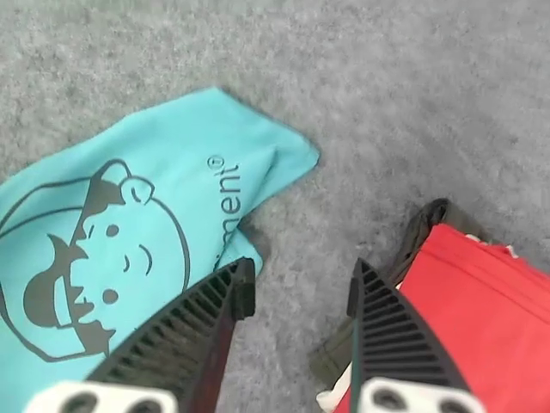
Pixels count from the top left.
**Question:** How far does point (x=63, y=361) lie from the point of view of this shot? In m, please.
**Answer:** 0.266 metres

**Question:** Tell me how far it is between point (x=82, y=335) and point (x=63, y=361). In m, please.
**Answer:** 0.023 metres

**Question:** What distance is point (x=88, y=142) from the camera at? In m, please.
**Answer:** 0.268 metres

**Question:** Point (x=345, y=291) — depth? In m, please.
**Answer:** 0.292 metres

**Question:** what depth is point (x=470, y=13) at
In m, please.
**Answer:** 0.314 metres

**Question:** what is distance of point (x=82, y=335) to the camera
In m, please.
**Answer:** 0.267 metres

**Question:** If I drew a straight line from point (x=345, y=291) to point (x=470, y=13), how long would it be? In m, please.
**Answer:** 0.245 metres

